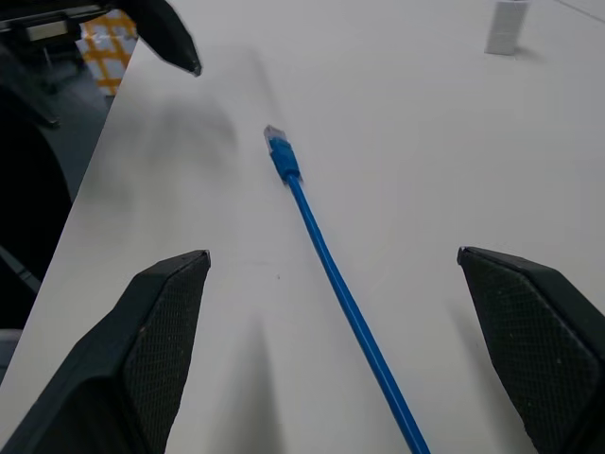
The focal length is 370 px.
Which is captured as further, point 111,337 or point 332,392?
point 332,392

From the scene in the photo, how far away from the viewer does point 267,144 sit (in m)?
0.213

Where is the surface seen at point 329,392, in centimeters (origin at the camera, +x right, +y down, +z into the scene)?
(1.1, 5.4, 12.2)

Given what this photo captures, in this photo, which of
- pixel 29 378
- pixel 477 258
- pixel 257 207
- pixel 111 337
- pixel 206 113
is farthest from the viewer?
pixel 206 113

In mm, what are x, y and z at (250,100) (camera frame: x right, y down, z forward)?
(-32, -85, 252)

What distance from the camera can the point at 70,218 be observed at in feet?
0.609

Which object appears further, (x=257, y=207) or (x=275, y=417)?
(x=257, y=207)

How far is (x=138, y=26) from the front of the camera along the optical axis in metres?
0.202

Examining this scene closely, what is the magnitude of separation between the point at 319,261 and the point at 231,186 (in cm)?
6.7

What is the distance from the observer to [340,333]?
0.442 ft

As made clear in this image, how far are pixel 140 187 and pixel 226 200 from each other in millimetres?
50

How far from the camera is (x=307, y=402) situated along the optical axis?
121 millimetres

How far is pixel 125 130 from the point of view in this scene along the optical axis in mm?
237

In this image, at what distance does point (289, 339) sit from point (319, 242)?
4.4 centimetres

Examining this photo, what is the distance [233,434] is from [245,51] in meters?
0.282

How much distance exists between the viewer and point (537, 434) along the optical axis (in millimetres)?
69

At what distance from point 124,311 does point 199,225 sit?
112 millimetres

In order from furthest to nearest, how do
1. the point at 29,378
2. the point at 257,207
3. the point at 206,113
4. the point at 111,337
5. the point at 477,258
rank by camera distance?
the point at 206,113
the point at 257,207
the point at 29,378
the point at 477,258
the point at 111,337

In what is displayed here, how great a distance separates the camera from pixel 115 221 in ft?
0.599

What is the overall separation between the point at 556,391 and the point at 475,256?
3.7 cm

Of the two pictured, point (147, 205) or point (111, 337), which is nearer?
point (111, 337)

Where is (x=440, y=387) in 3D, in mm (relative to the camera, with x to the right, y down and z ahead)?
(45, 51, 117)

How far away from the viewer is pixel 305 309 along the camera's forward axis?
0.468 ft
